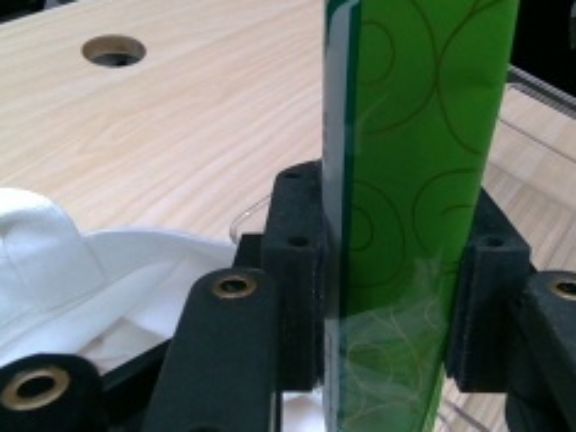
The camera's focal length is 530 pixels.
Operator: Say which is more distant from the camera: pixel column 486, row 401 or the packet located at column 416, row 101.
Robot: pixel column 486, row 401
Operator: Say which is more distant from the camera: pixel column 18, row 274 or pixel column 289, row 355.
Robot: pixel column 18, row 274
Operator: Say which is more distant from the camera: pixel column 501, row 355 or pixel column 101, row 408.
Robot: pixel column 501, row 355
Operator: How much distance lies between the packet located at column 416, row 101 and pixel column 574, row 399, point to point? Answer in centimeters. Digits only.
Robot: 4.1
